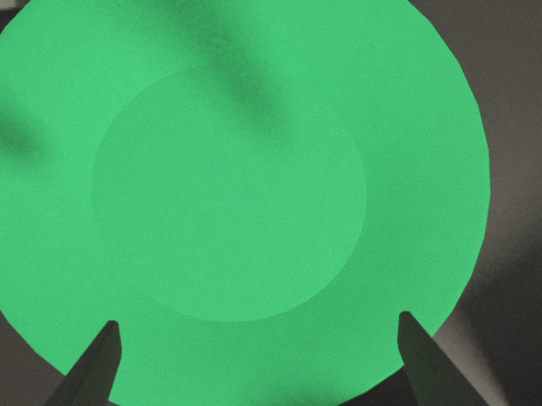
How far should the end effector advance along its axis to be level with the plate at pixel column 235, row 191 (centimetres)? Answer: 5.5 centimetres
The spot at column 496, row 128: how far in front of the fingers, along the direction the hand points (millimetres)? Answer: 59 millimetres
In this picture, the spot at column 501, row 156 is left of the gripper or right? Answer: right
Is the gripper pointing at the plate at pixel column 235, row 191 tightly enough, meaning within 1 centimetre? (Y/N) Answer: N
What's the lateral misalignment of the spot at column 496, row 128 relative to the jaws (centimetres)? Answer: 8.8 centimetres right
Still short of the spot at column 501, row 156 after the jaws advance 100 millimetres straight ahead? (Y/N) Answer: N
